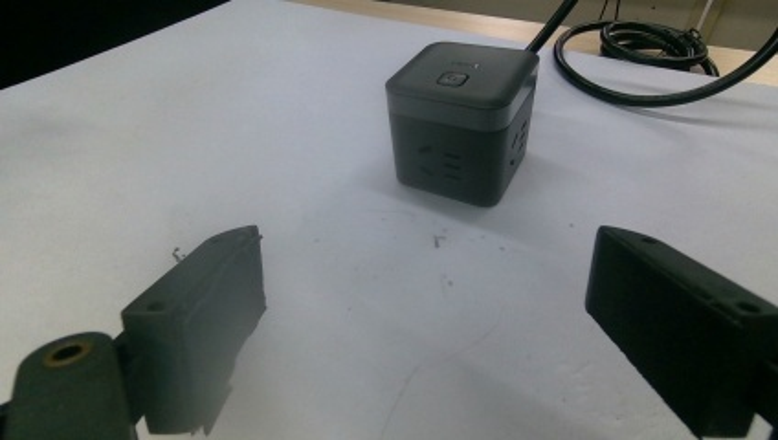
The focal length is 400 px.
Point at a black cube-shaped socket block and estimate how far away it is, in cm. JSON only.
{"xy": [461, 92], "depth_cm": 17.0}
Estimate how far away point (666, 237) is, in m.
0.173
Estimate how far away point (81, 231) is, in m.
0.224
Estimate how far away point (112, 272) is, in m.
0.198
